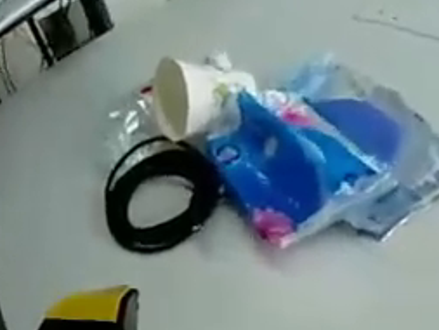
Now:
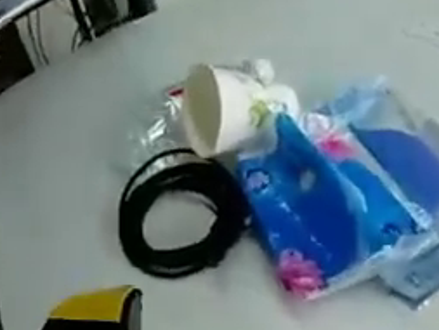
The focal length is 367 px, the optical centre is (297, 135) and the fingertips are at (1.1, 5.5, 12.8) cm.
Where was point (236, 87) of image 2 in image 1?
[199, 74]
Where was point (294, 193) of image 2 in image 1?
[260, 160]
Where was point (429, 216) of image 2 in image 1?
[384, 164]
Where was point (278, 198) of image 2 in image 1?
[247, 166]
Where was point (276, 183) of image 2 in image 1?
[244, 154]
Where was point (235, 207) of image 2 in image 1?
[209, 182]
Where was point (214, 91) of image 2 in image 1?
[180, 81]
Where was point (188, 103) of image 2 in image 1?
[158, 97]
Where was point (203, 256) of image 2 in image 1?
[185, 228]
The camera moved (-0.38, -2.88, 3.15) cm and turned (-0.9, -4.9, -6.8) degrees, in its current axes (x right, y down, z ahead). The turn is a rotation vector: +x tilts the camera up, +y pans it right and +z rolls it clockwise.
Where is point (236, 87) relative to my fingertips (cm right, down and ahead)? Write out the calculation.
Same point in image 1: (199, 74)
Lens distortion: too large to triangulate
Estimated depth ≈ 27.1 cm
Right of the camera = (x − centre x) × depth / focal length = (236 − 297) × 27.1 / 367 = -4.5 cm
Down from the camera = (y − centre y) × depth / focal length = (87 − 135) × 27.1 / 367 = -3.5 cm
Offset = (right, down, depth) − fingertips = (-4.5, -3.5, 27.1) − (1.1, 5.5, 12.8) = (-5.6, -9.0, 14.3) cm
Between the fingers? no
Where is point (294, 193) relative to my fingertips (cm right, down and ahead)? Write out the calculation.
Same point in image 1: (260, 160)
Lens distortion: small
With the camera's turn undone = (260, 160) rotated by (0.9, 4.9, 6.8) degrees = (289, 151)
Parallax in y = 151 − 193 = -42 px
Pixels from centre = 151 − 135 = 16 px
Depth = (focal length × move down − pixels from centre × move ahead) / parallax = (367 × (-2.88) − 16 × 3.15) / (-42) = (-1056.96 − 50.4) / (-42) = -1107.36 / (-42) = 26.4 cm
Right of the camera = (x − centre x) × depth / focal length = (294 − 297) × 26.4 / 367 = -0.2 cm
Down from the camera = (y − centre y) × depth / focal length = (193 − 135) × 26.4 / 367 = 4.2 cm
Offset = (right, down, depth) − fingertips = (-0.2, 4.2, 26.4) − (1.1, 5.5, 12.8) = (-1.3, -1.3, 13.6) cm
Between the fingers? no
